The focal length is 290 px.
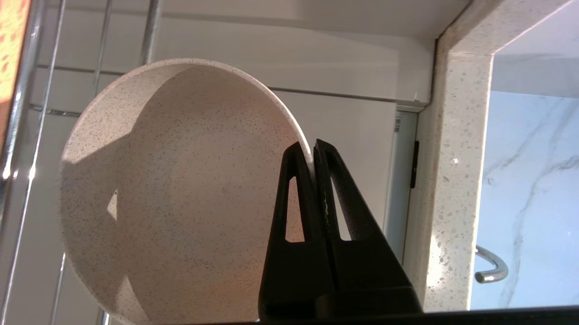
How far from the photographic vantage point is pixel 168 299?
0.554 ft

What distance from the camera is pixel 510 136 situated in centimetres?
69.5

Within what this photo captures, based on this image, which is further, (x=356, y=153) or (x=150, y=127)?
(x=356, y=153)

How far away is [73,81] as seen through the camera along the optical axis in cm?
30.7

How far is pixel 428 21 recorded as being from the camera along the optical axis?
0.260 meters

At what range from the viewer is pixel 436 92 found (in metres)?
0.275

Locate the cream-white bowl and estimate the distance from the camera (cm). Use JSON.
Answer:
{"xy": [181, 189], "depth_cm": 19.2}

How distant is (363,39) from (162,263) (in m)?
0.261

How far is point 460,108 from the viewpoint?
0.847 ft

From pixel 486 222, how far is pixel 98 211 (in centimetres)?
77.2

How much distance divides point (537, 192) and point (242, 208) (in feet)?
2.572

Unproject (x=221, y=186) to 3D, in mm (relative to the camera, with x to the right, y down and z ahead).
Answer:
(-44, 13, 189)

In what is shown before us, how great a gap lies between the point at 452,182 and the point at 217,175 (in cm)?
19.9

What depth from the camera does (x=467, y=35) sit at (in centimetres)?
24.0

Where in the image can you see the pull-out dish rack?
(21, 104)

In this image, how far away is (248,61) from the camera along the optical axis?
29.3 centimetres

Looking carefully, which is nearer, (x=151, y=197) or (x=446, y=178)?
(x=151, y=197)

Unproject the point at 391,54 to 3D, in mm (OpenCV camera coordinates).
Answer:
(99, -109, 285)
